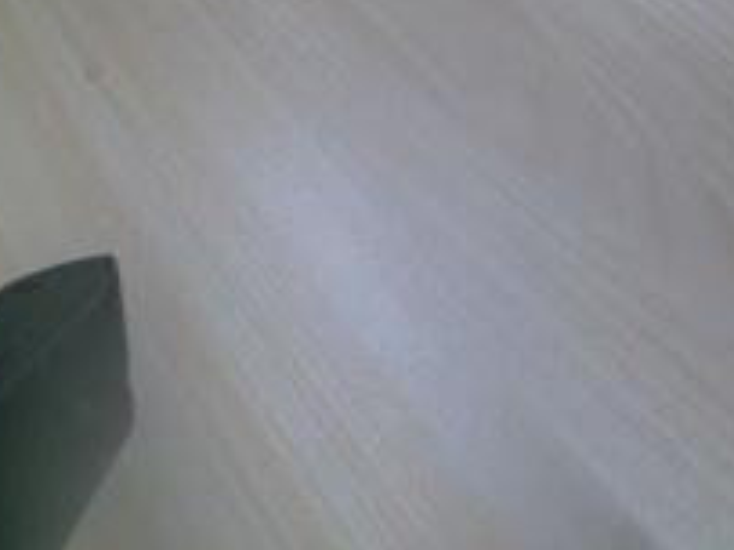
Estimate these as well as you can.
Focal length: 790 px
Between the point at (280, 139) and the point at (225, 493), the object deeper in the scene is the point at (280, 139).
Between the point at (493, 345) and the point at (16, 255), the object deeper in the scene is the point at (16, 255).
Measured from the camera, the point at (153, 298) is 19.8 cm away.
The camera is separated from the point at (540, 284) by 18.7 cm.
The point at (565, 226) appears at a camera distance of 19.3 cm.
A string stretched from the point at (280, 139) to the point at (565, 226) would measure 8.1 cm.
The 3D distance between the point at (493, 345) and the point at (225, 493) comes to 6.7 cm.
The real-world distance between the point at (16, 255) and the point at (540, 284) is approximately 13.4 cm.
